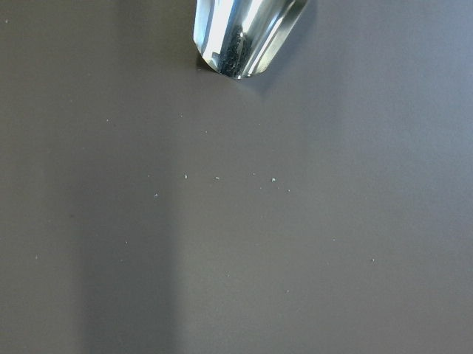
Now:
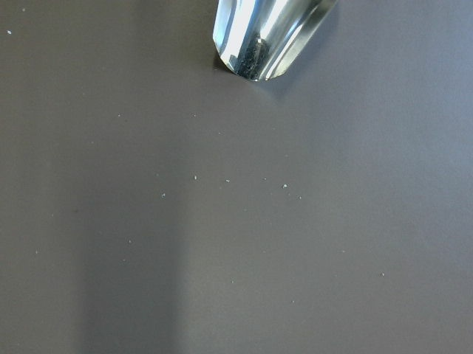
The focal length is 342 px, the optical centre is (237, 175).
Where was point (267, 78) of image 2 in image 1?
[249, 75]
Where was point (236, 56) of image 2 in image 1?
[218, 53]
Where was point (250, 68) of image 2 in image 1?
[232, 67]
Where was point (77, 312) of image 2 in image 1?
[79, 313]
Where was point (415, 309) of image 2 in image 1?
[406, 291]
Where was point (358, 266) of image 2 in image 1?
[349, 253]
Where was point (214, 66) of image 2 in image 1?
[197, 67]
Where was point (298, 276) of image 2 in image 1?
[291, 266]
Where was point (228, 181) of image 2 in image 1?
[217, 178]
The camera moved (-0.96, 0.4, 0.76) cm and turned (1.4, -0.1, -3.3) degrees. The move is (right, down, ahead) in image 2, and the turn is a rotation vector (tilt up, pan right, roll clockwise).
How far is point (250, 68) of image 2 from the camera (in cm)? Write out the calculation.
Same point in image 1: (232, 67)
Lens distortion: small
With the camera's turn undone = (232, 67) rotated by (-1.4, 0.1, 3.3) degrees = (239, 76)
Shift in x = 239 - 250 = -11 px
Pixels from centre = 239 - 237 = 2 px
Depth = (focal length * move right - pixels from centre * move ahead) / shift = (342 * (-0.96) - 2 * 0.76) / (-11) = (-328.32 - 1.52) / (-11) = -329.84 / (-11) = 30.0 cm
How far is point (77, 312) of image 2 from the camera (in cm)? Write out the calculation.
Same point in image 1: (79, 313)
Lens distortion: small
With the camera's turn undone = (79, 313) rotated by (-1.4, 0.1, 3.3) degrees = (70, 313)
Shift in x = 70 - 77 = -7 px, too small to triangulate
Depth: about 30.8 cm
